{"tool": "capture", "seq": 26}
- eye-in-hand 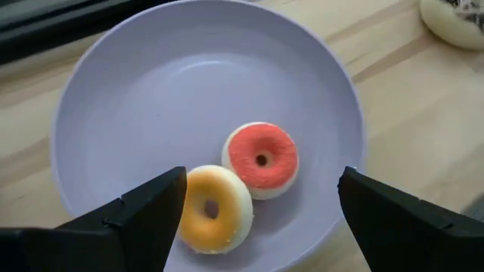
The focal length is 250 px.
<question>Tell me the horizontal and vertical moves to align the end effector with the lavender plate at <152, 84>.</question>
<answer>Shift 3.1 inches to the left and 1.2 inches up.</answer>
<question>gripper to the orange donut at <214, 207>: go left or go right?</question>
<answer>From what I can see, left.</answer>
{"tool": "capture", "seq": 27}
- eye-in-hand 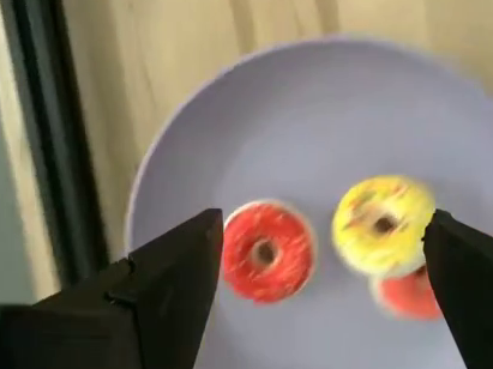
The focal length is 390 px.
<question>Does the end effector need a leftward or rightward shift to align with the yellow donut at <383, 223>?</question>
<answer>I'm going with right.</answer>
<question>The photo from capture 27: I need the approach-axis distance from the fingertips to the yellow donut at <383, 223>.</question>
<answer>2.3 inches.</answer>
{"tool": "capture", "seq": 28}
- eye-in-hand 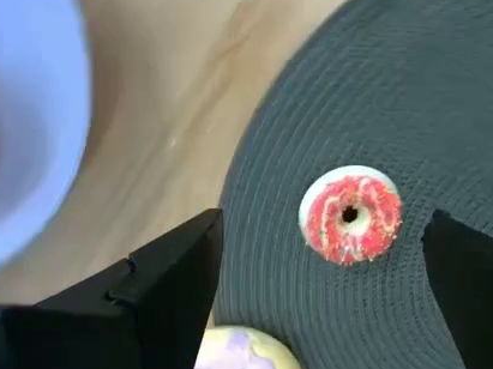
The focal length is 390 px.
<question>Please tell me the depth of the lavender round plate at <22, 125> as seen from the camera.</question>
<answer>Roughly 6.5 inches.</answer>
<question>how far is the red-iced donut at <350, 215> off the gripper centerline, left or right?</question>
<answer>0.6 inches to the right.</answer>
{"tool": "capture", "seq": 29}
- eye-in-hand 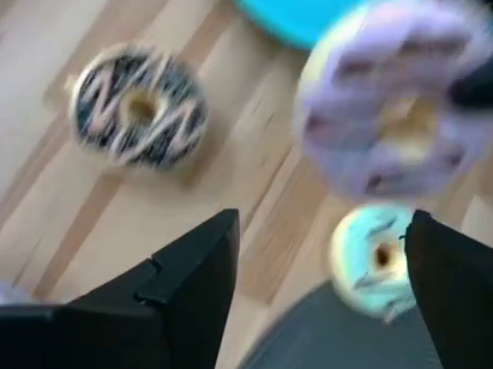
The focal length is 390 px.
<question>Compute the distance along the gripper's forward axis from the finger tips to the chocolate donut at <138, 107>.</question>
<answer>5.7 inches in the pointing direction.</answer>
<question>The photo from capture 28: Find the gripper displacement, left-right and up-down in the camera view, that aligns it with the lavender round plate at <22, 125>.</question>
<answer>5.0 inches to the left and 0.6 inches up should do it.</answer>
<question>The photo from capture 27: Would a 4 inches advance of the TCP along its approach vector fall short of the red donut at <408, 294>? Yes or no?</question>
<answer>no</answer>
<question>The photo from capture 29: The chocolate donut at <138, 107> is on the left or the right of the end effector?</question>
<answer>Pretty sure it's left.</answer>
